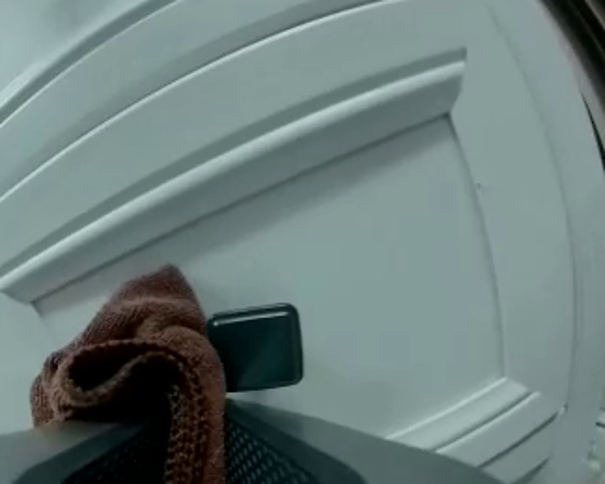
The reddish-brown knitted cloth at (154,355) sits 0.077 m from the camera.
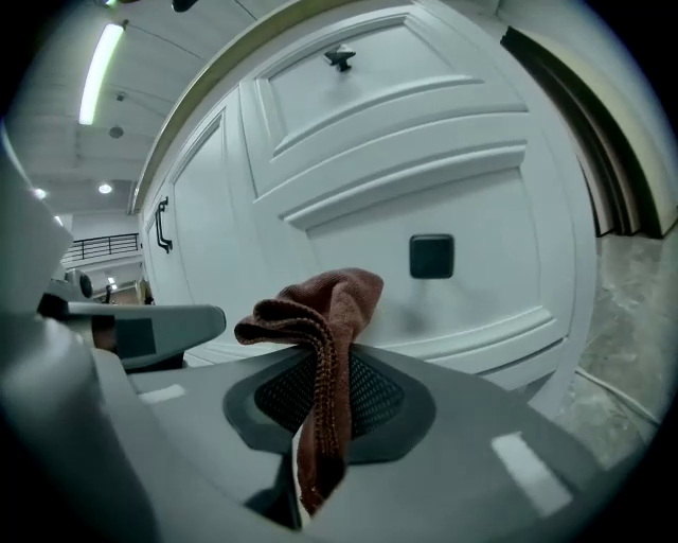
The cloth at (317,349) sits 0.091 m from the camera.
